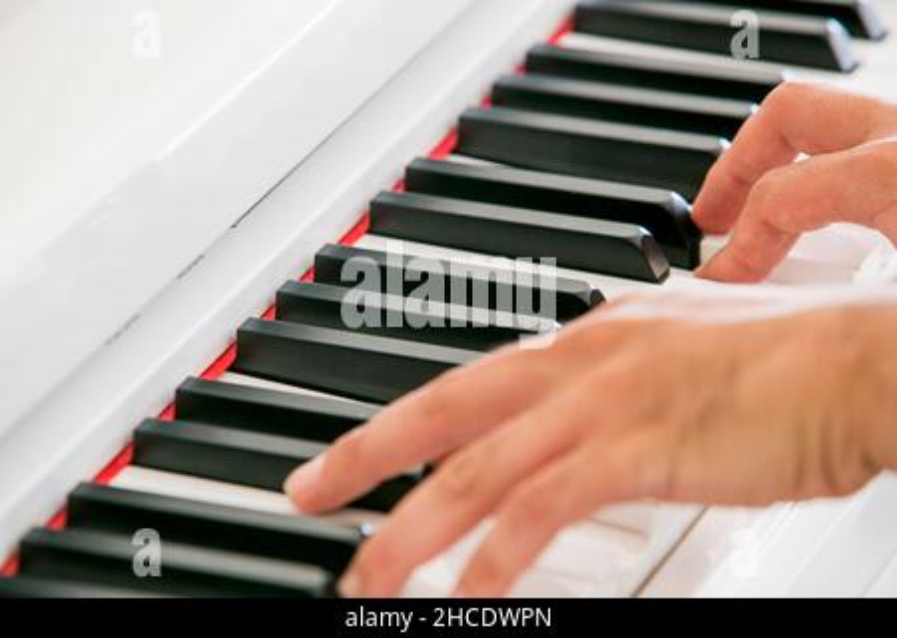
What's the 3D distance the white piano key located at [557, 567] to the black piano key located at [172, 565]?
Around 0.100 m, point to point.

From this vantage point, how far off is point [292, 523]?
I'd say 0.823 m.

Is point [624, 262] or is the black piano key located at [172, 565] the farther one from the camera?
Point [624, 262], it's more distant.

